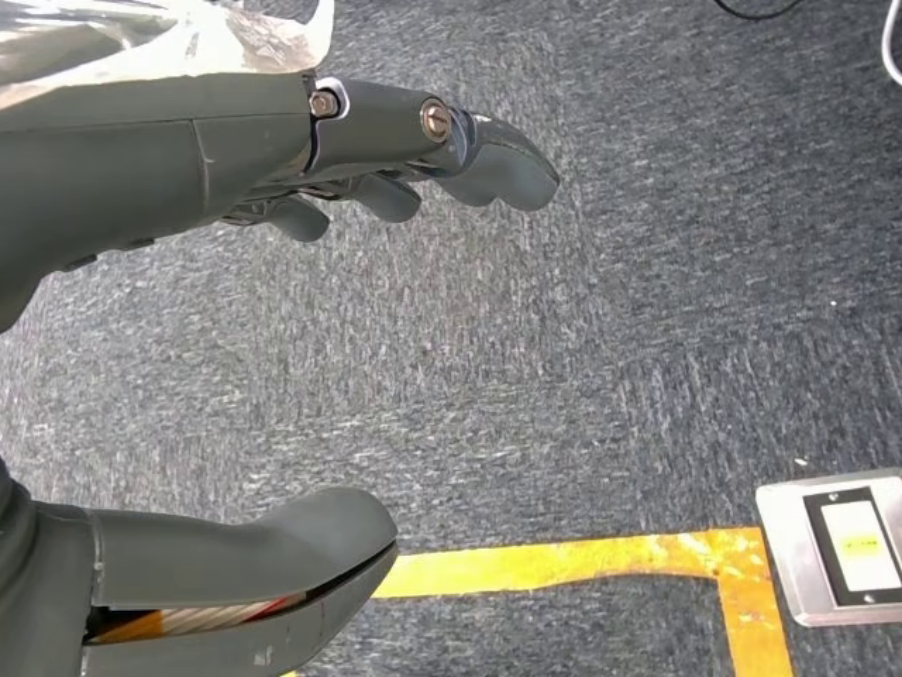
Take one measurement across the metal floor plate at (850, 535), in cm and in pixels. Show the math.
Real size ~ 12.3 cm
Edges: (849, 474), (869, 622)
Apparent size = sqrt((869 - 849)**2 + (622 - 474)**2) = 149 px
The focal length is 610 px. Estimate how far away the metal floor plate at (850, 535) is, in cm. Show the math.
Depth = focal length * real size / apparent size = 610 * 12.3 / 149 = 50.4 cm
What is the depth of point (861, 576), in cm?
51.6
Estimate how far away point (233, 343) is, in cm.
89.9
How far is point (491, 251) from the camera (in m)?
0.770
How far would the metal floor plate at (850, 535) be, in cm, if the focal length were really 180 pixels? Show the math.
Depth = focal length * real size / apparent size = 180 * 12.3 / 149 = 14.9 cm
